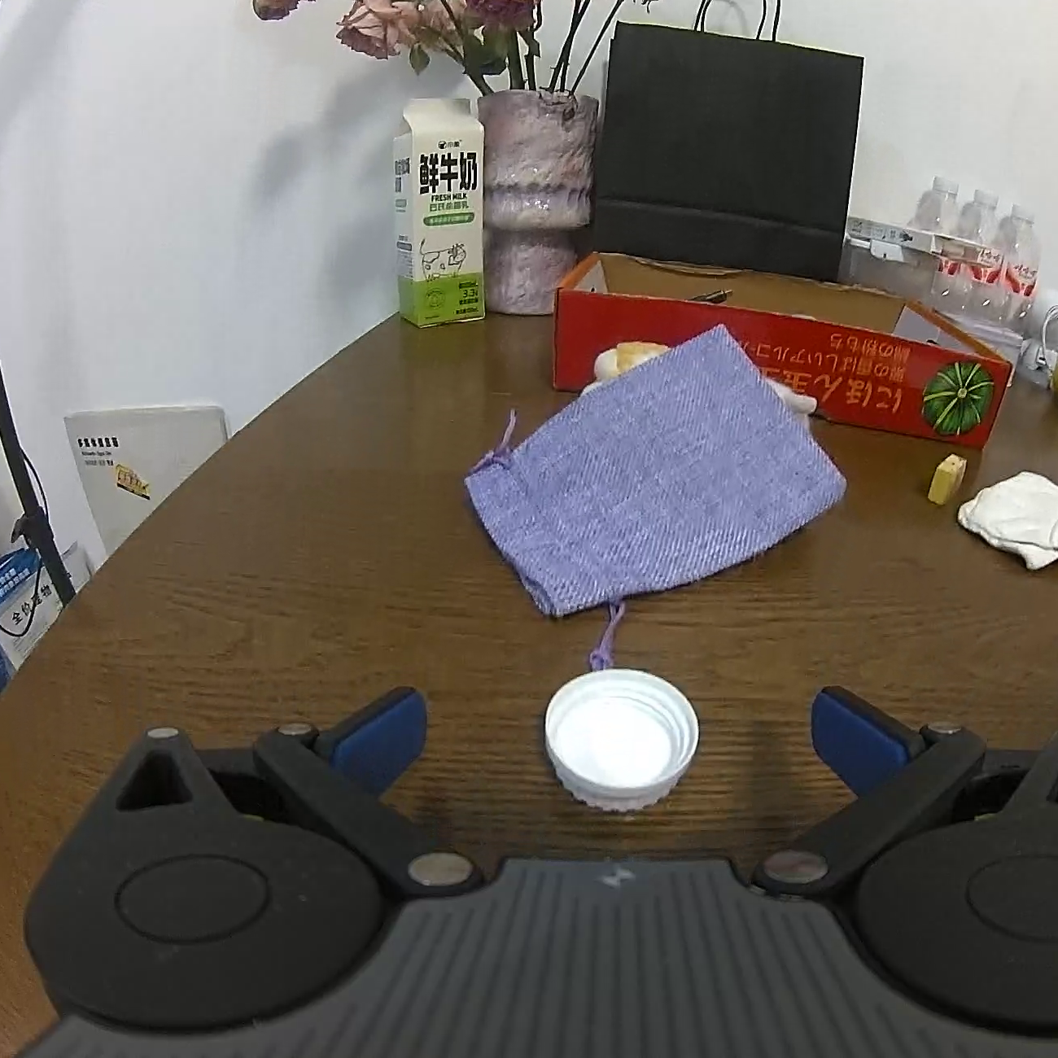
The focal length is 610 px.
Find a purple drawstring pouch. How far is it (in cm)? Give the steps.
Location: (652, 481)
Edges: (583, 391), (716, 572)
Span in pixels = √((716 − 583)² + (572 − 391)²) = 225 px
Real span ≈ 9.5 cm
Distance from the camera = focal length × real span / span in pixels = 610 × 9.5 / 225 = 25.8 cm
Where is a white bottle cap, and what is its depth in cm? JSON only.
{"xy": [621, 751], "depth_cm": 14.8}
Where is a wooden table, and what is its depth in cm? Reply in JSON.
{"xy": [257, 587], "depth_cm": 21.4}
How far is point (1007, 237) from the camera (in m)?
0.59
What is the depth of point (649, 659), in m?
0.20
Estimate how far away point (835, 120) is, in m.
0.46
